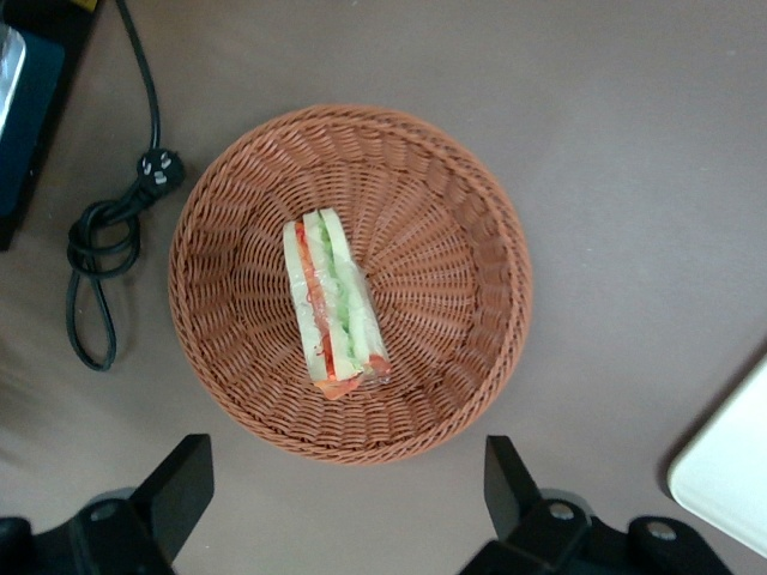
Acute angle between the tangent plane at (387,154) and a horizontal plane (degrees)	60
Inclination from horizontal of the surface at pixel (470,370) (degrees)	63
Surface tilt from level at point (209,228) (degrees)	63
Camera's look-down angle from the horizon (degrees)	78
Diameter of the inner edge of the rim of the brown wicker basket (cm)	27.5
